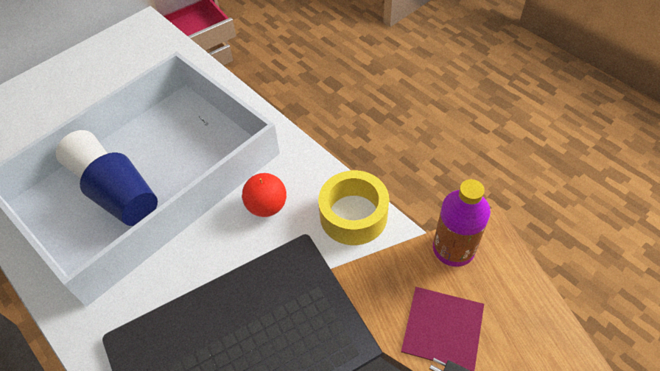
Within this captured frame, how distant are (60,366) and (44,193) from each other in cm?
75.8

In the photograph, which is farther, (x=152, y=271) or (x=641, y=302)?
(x=641, y=302)

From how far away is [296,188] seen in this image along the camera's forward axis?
891 millimetres

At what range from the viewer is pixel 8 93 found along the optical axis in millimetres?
1044

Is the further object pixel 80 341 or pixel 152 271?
pixel 152 271

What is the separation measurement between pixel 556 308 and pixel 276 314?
15.23 inches

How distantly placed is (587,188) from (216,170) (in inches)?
51.86

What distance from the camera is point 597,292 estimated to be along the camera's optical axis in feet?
4.96

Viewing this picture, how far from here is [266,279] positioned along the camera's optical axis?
78.6 centimetres

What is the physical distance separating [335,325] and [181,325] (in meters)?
0.21

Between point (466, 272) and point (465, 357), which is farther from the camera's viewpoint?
point (466, 272)

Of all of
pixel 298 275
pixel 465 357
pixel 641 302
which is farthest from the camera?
pixel 641 302

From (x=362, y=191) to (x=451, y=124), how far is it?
110.4 cm

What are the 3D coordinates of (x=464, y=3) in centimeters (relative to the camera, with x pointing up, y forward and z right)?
(75.3, 226.1, 55.5)

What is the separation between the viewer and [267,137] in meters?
0.88

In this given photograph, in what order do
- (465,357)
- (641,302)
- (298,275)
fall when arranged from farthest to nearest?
1. (641,302)
2. (298,275)
3. (465,357)

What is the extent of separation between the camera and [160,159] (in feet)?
3.06

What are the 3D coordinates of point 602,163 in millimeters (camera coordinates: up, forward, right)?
(70, 1765, 877)

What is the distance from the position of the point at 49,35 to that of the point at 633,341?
1554 mm

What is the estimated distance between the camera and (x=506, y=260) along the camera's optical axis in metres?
0.80

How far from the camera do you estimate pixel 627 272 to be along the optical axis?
5.063 feet

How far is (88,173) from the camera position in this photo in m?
0.82

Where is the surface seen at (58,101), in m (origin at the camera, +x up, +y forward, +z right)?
(0.158, 1.027, -0.509)
